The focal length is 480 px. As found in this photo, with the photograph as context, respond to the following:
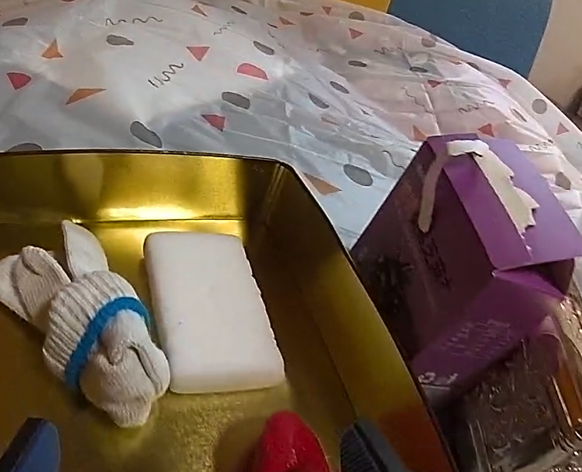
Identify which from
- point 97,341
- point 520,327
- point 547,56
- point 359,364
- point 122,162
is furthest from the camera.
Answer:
point 547,56

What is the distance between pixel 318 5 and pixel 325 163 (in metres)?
0.583

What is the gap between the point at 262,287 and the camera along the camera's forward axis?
29.6cm

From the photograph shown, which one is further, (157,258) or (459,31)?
(459,31)

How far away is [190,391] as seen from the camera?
216 millimetres

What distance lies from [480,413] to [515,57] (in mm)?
994

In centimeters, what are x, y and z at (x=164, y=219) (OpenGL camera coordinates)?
(-8.2, 1.2, -30.6)

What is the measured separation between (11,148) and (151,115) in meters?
0.128

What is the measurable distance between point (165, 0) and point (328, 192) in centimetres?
36.5

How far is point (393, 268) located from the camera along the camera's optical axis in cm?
26.3

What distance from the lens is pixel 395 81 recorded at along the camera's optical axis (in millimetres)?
729

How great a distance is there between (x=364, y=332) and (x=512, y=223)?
95 millimetres

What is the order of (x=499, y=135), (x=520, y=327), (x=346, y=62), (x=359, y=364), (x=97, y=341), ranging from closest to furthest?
(x=97, y=341) < (x=520, y=327) < (x=359, y=364) < (x=499, y=135) < (x=346, y=62)

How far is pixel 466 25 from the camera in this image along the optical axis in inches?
37.05

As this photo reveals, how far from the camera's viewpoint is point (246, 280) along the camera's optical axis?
0.265m

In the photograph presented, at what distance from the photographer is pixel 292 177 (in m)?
0.306

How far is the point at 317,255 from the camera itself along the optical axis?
0.286 m

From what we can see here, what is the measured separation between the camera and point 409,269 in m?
0.247

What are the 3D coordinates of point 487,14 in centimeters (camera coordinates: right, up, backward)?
(45.9, 49.9, -93.4)

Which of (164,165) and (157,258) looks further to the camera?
(164,165)

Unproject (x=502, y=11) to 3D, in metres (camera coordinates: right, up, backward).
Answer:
(0.497, 0.514, -0.933)

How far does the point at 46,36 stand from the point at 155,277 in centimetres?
36.8

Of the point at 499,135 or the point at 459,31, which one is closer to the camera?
the point at 499,135
